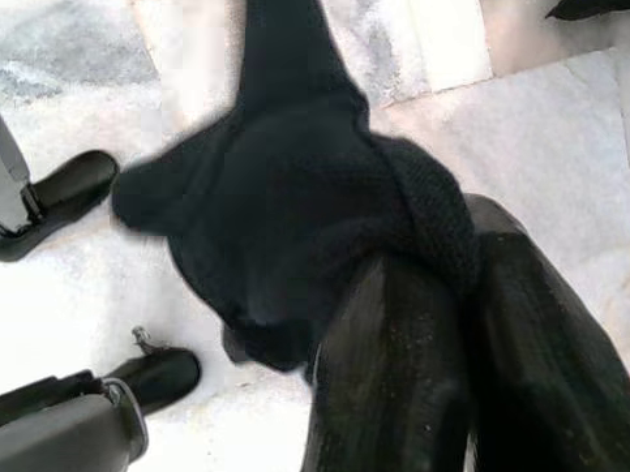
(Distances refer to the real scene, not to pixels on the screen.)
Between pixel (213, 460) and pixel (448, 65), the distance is sixty-five centimetres.
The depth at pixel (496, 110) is seventy-nine centimetres.
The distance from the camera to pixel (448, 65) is seventy-nine centimetres.
